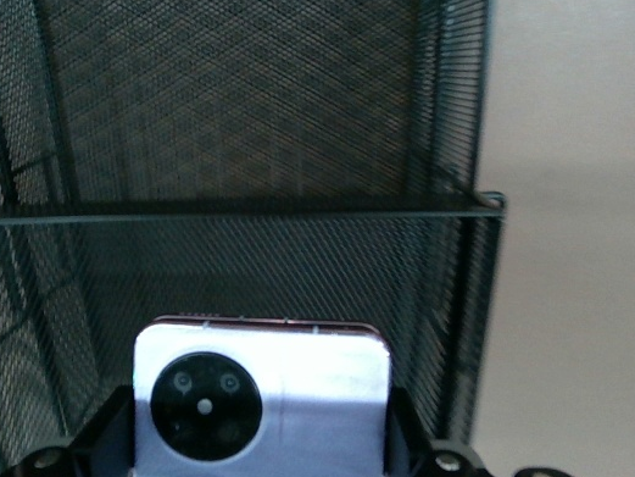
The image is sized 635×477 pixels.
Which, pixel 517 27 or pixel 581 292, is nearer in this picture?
pixel 517 27

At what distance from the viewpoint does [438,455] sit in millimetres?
113

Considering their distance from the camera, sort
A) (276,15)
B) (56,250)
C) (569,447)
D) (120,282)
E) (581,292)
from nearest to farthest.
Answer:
(276,15)
(56,250)
(120,282)
(581,292)
(569,447)

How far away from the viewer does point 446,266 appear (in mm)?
235

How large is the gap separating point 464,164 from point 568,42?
163 mm

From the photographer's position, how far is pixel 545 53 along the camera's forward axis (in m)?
0.310

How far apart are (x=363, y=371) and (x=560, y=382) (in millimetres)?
339

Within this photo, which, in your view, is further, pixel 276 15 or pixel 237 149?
pixel 237 149

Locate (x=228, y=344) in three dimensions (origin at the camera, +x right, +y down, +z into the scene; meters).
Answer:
(-0.025, 0.030, 0.133)

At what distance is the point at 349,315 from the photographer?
365 millimetres

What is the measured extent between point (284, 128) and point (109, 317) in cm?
19.7

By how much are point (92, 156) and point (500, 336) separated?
0.336 m

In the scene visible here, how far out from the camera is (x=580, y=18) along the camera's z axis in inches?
11.97

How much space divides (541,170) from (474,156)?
0.516ft

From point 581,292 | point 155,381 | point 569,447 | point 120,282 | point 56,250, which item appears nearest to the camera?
point 155,381

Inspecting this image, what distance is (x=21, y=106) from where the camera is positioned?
27.2 cm

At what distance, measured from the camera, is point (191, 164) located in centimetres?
32.1

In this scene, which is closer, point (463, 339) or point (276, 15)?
point (463, 339)

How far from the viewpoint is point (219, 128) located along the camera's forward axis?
1.028ft

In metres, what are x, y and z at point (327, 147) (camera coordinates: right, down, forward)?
(0.006, -0.062, 0.321)

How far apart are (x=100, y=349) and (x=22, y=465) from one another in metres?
0.281

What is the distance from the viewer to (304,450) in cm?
13.6

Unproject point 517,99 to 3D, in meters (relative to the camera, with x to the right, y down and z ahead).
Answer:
(0.134, -0.093, 0.319)
